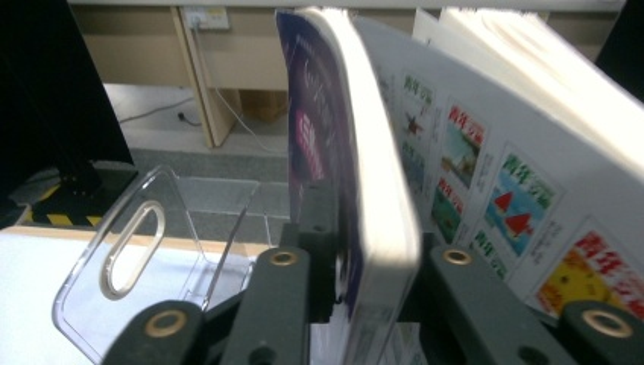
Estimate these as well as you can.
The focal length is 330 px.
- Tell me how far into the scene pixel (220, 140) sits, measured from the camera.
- Estimated at 69.3 in.
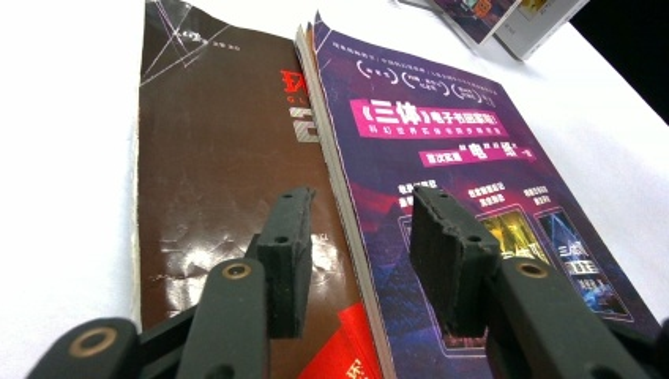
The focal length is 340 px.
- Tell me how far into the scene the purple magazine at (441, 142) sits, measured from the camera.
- Estimated at 7.9 in.
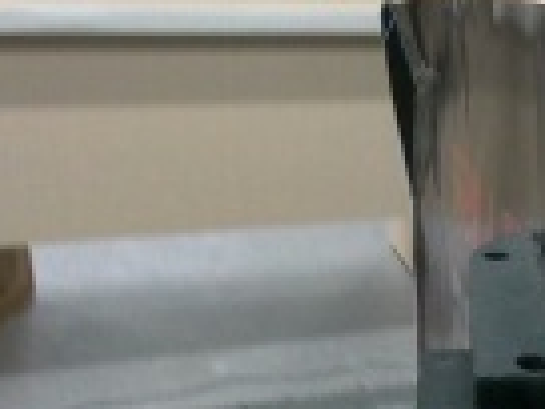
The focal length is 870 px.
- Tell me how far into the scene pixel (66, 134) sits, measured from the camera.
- Estimated at 58.4 in.
